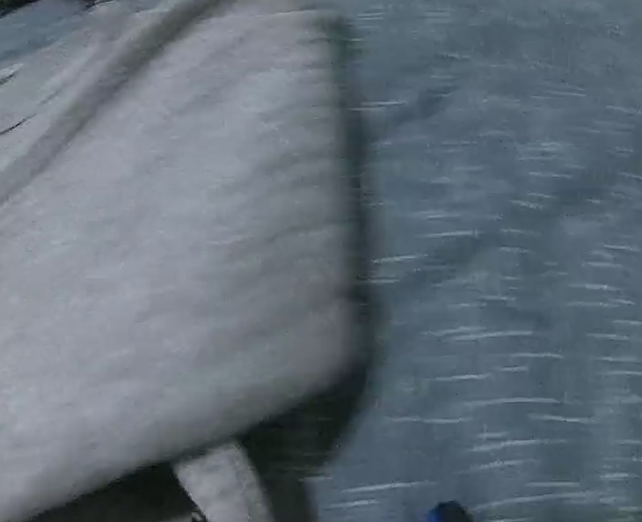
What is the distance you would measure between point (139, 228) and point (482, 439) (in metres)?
0.110

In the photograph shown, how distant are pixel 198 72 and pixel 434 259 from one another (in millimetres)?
117

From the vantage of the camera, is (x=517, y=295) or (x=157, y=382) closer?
(x=157, y=382)

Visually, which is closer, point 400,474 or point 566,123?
point 400,474

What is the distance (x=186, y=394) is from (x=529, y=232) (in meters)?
0.109

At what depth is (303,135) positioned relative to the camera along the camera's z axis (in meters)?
0.160

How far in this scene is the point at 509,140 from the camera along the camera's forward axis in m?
0.183

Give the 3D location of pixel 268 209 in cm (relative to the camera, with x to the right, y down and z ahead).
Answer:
(-1.4, -1.4, 14.4)

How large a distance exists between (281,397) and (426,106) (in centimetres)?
13.2

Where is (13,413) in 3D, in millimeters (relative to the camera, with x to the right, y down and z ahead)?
(-80, 36, 120)

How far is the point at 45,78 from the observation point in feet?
0.929

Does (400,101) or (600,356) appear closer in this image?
(600,356)

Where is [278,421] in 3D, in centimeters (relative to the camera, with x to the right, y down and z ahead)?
(-1.1, 4.0, 13.0)

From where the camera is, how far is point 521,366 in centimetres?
12.9

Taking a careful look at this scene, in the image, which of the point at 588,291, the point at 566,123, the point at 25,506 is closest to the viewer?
the point at 25,506

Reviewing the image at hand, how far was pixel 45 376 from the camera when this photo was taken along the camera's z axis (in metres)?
0.126

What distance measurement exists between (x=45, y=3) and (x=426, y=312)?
49.1cm

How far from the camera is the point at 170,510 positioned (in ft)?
0.382

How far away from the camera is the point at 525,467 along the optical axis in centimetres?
11.2

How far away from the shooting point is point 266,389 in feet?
0.391

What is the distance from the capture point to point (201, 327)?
12.5 cm

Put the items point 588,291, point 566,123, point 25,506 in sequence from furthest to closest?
point 566,123, point 588,291, point 25,506

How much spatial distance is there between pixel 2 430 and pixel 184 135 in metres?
0.109
